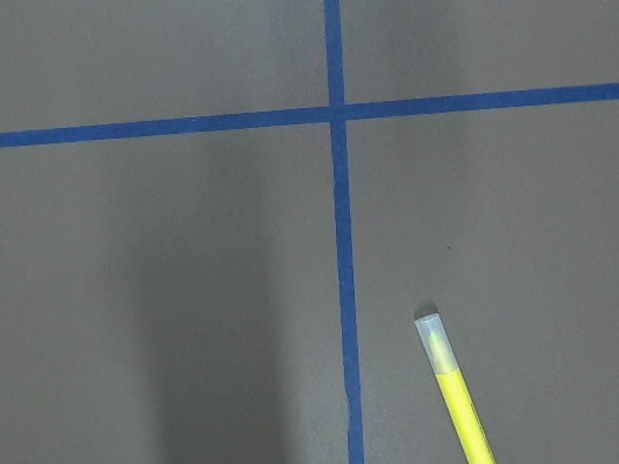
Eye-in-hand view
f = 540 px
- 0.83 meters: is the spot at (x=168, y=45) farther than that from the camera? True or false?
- false
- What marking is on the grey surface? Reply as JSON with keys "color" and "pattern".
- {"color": "blue", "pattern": "crossing lines"}
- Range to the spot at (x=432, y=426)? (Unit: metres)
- ~0.35 meters
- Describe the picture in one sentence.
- A slim, bright yellow stick-like object with a pale, translucent end lies on a grey surface crossed by two blue lines.
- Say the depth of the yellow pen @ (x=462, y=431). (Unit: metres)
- ~0.34 meters
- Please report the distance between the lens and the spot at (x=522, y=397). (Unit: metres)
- ~0.35 meters
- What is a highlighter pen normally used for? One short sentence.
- It is used to mark important text with bright, see-through ink.
